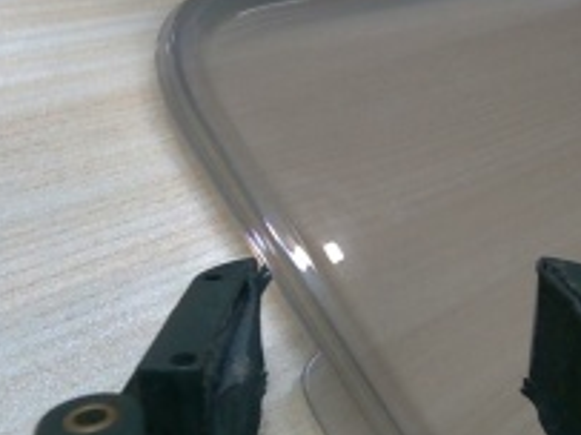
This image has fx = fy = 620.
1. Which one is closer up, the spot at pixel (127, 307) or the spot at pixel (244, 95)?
spot at pixel (127, 307)
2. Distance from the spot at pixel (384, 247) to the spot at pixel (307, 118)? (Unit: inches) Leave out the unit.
1.6
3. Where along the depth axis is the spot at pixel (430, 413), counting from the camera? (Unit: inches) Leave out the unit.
5.2
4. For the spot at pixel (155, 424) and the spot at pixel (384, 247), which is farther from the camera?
spot at pixel (384, 247)
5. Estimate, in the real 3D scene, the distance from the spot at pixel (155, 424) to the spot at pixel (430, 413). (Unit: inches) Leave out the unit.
3.1
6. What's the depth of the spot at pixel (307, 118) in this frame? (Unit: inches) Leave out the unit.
6.4
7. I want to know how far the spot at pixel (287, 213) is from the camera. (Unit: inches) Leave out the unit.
5.8
